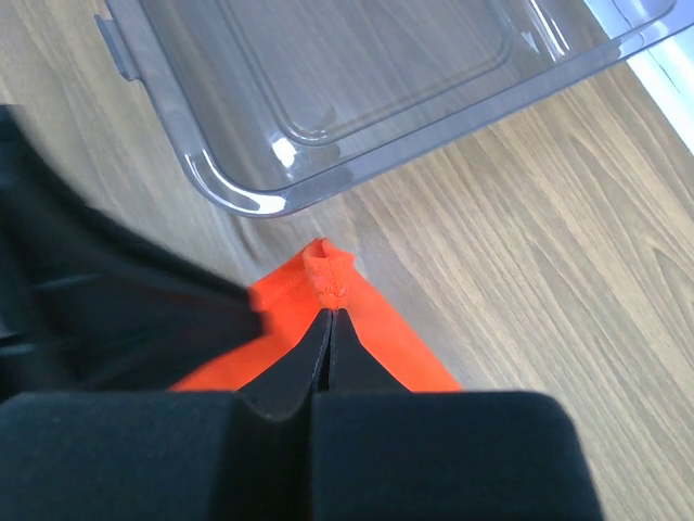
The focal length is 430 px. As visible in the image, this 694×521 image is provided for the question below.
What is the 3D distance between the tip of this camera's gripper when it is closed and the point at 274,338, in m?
0.133

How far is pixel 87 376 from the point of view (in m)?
0.142

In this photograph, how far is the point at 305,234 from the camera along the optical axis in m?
0.292

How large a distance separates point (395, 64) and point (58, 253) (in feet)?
0.870

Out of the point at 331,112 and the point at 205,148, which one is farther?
the point at 331,112

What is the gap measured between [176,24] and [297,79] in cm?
9.9

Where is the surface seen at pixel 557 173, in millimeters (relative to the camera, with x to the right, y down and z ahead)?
(149, -65, 304)

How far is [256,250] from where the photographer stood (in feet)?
0.947

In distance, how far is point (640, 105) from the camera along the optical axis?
1.031 feet

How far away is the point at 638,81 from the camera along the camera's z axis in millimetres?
317

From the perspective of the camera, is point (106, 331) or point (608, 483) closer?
point (106, 331)

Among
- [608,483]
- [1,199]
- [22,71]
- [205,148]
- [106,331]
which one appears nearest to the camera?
[1,199]

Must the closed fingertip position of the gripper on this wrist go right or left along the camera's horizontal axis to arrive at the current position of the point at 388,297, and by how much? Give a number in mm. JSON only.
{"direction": "right", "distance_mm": 32}

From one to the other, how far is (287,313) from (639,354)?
0.784 ft

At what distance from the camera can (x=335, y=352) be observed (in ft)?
0.339

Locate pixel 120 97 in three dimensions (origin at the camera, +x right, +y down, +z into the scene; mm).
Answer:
(-162, -118, 301)

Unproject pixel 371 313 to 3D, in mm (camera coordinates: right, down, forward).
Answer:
(14, 32, 278)

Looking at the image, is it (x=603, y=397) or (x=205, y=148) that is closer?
(x=205, y=148)

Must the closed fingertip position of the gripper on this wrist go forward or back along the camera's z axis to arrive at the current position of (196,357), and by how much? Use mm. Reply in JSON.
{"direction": "forward", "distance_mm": 27}

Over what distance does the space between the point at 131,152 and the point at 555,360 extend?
323 millimetres

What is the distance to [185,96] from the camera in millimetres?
214

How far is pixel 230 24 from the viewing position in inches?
12.24

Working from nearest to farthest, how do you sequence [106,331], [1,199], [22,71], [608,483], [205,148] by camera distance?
[1,199] → [106,331] → [205,148] → [608,483] → [22,71]

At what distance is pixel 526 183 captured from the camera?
0.991 ft

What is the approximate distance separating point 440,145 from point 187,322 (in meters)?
0.142

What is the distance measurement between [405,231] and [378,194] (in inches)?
1.23

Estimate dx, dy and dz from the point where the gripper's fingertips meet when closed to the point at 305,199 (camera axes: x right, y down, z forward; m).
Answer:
(-0.016, -0.050, 0.055)
